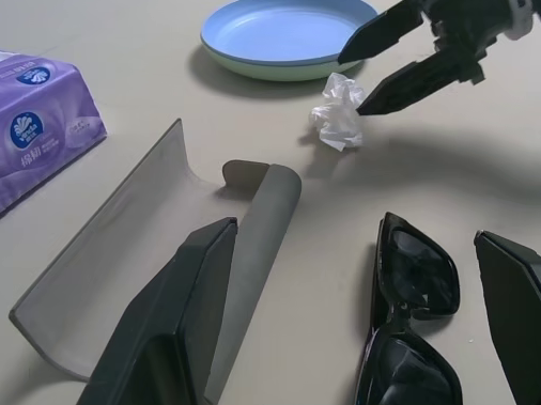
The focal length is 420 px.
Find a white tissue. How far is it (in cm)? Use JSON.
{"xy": [334, 119], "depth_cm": 35.5}
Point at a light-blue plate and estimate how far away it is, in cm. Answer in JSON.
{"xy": [293, 29], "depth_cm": 50.4}
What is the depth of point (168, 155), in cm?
27.5
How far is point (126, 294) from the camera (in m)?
0.253
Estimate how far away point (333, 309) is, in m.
0.246
